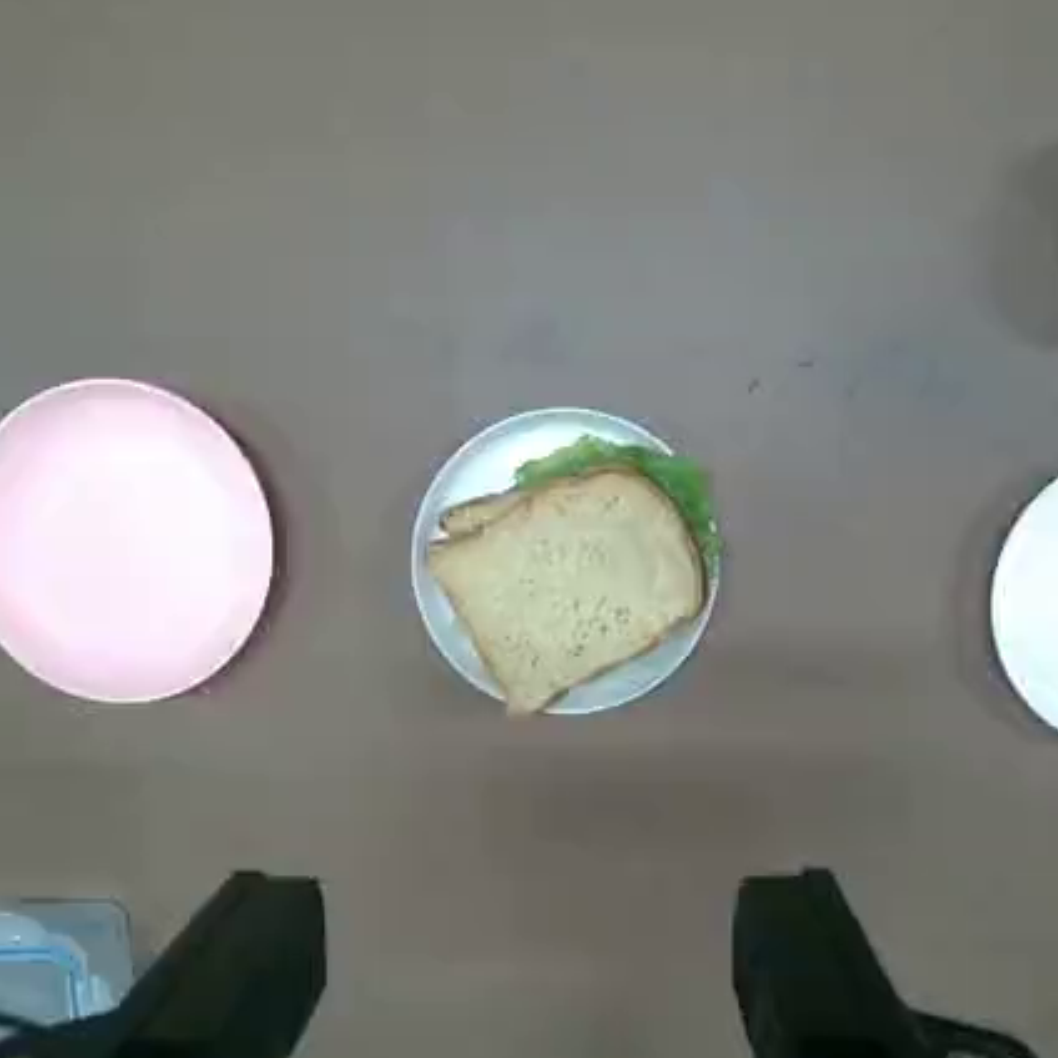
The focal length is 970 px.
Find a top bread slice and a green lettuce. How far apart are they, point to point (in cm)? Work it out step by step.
Top bread slice: at (585, 575), depth: about 53.2 cm
Green lettuce: at (684, 482), depth: about 56.2 cm
Difference across the image: about 7.9 cm
Depth difference = 56.2 - 53.2 = 3.0 cm
Distance = sqrt(difference across the image^2 + depth difference^2) = sqrt(7.9^2 + 3.0^2) = 8.5 cm
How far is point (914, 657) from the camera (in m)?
0.598
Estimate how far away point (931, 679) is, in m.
0.599
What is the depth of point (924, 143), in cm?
56.2
